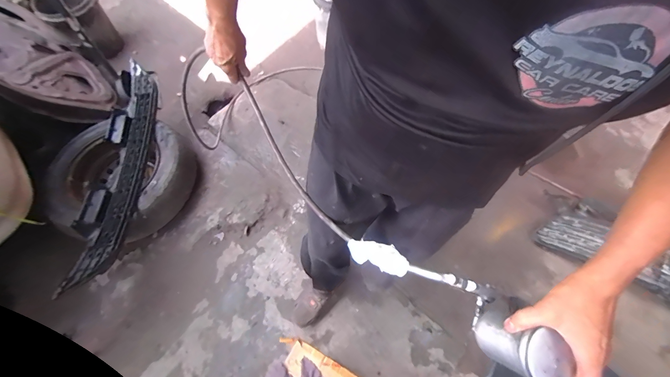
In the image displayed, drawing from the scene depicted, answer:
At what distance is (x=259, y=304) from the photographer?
46.45 inches

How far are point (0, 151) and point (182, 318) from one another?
808 mm

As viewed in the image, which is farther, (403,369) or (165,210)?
(165,210)

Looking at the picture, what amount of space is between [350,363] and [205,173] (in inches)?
40.06

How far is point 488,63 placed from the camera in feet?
0.681

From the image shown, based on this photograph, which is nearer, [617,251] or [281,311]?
[617,251]

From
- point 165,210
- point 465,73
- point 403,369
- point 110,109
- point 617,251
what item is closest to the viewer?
point 465,73

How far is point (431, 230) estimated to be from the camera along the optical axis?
0.617 m

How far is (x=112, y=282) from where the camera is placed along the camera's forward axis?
46.93 inches

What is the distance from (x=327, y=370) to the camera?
901mm

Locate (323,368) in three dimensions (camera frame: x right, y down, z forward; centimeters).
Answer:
(-3.4, 54.5, 90.1)

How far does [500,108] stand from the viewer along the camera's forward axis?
238 millimetres

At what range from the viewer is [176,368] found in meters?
1.087

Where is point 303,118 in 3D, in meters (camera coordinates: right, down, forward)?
(-0.159, -0.356, 1.512)

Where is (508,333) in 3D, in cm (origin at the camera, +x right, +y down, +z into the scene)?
(24.2, 20.1, 41.4)

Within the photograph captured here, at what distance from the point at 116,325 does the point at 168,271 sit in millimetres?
266

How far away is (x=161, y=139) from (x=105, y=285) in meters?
0.625

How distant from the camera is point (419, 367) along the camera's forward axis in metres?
1.074

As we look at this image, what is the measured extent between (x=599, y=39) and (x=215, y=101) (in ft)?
5.751

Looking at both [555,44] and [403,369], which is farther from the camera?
[403,369]

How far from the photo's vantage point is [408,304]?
1171 mm

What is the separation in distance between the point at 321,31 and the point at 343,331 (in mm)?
1449

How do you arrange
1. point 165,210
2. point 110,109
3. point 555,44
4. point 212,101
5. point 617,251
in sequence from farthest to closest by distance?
1. point 212,101
2. point 110,109
3. point 165,210
4. point 617,251
5. point 555,44
